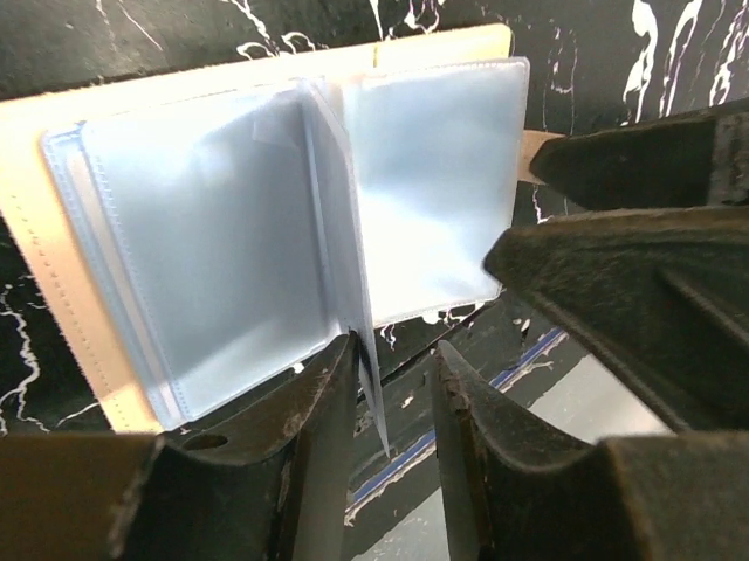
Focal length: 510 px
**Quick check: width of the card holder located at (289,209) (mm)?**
71

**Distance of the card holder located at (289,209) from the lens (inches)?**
6.1

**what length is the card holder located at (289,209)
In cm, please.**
13.6

